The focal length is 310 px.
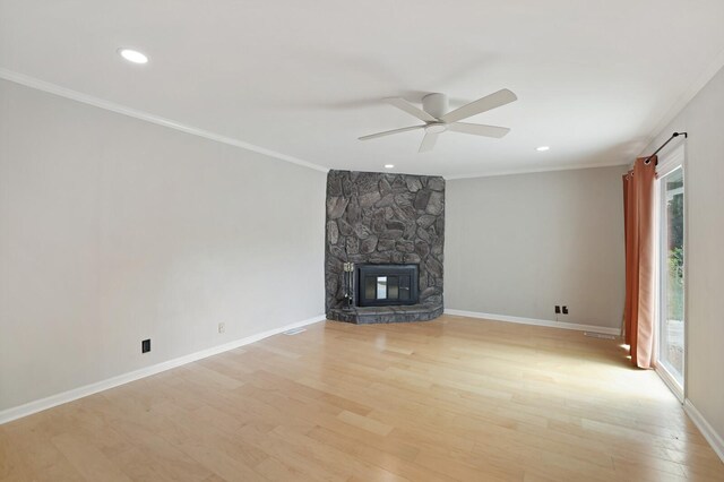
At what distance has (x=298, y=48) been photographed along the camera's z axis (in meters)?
1.86

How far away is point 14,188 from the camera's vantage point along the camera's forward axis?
2230 mm

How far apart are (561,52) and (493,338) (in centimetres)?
341

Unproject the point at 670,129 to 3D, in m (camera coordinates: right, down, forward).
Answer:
(2.78, -1.01, 2.84)

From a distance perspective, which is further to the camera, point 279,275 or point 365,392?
point 279,275

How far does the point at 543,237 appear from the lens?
4898mm

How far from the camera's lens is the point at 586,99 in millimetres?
2461

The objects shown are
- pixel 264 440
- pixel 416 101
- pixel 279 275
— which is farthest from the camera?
pixel 279 275

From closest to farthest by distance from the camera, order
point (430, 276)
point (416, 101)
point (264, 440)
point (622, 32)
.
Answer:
point (622, 32) → point (264, 440) → point (416, 101) → point (430, 276)

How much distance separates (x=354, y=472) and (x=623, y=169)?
16.8ft

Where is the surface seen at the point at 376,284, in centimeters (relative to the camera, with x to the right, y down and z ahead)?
(24, 74, 531)

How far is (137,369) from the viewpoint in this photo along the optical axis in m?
2.90

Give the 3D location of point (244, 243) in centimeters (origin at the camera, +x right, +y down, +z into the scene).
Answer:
(-146, 4, 391)

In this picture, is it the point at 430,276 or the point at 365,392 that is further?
the point at 430,276

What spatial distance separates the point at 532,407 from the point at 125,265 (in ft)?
11.9

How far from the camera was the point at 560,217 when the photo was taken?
15.7 feet

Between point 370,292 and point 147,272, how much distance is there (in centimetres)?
322

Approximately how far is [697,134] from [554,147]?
1548 mm

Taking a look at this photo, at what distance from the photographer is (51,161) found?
94.7 inches

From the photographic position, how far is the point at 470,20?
63.0 inches

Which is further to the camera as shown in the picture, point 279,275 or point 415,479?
point 279,275

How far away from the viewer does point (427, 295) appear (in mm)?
5570

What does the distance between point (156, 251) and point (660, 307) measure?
5.13 m
